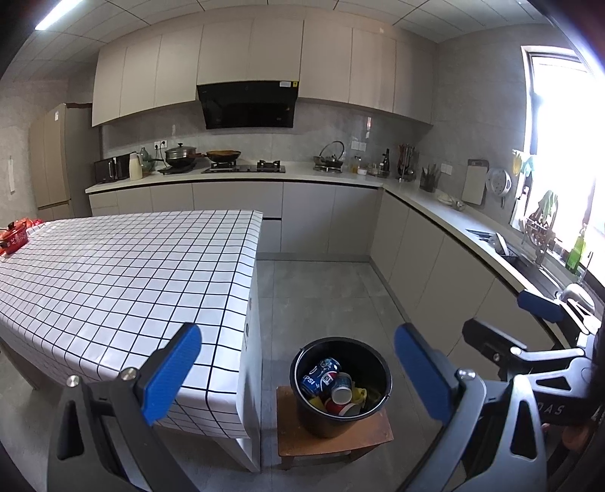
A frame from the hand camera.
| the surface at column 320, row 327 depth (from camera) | 1474mm. |
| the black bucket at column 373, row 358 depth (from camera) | 528mm. |
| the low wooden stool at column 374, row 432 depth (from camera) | 525mm. |
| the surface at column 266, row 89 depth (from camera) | 1582mm. |
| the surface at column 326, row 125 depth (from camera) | 2021mm. |
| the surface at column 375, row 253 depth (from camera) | 2039mm. |
